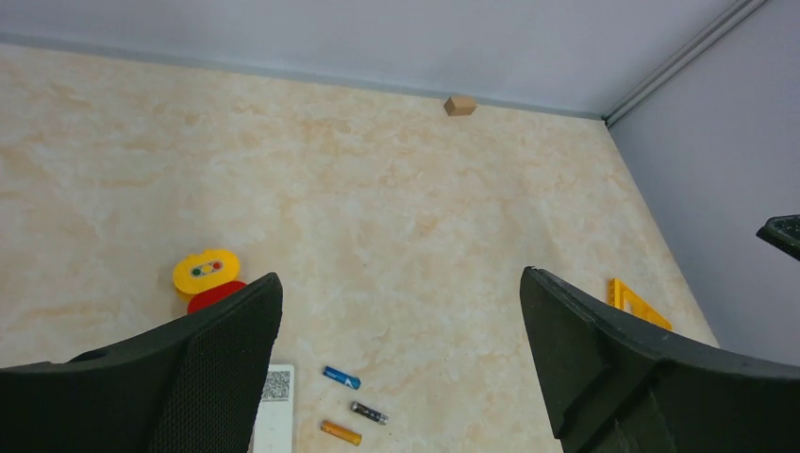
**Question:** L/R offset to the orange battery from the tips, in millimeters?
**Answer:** My estimate is 66 millimetres left.

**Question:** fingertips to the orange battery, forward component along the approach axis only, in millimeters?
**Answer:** The orange battery: 25 millimetres.

